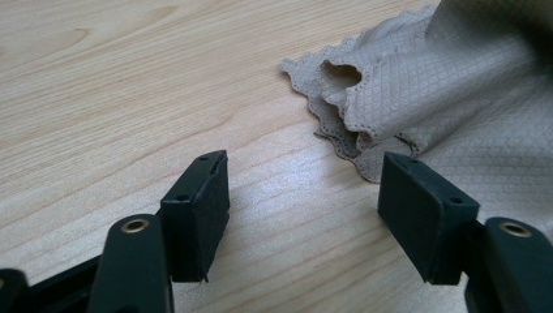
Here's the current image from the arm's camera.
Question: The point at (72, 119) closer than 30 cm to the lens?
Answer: yep

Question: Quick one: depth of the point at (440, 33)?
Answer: 10.9 cm

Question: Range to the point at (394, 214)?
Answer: 8.4 cm

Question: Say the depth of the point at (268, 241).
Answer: 10.1 cm

